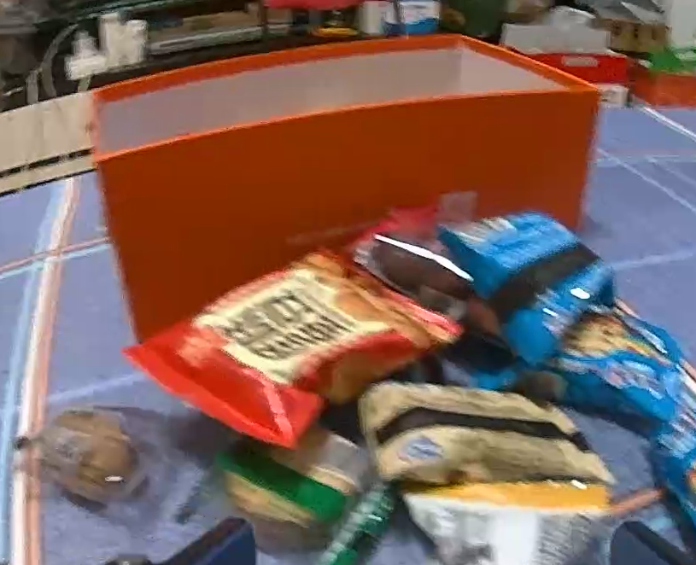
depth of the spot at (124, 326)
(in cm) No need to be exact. 34
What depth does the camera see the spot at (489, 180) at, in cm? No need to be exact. 35
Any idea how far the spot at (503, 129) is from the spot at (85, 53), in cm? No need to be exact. 142
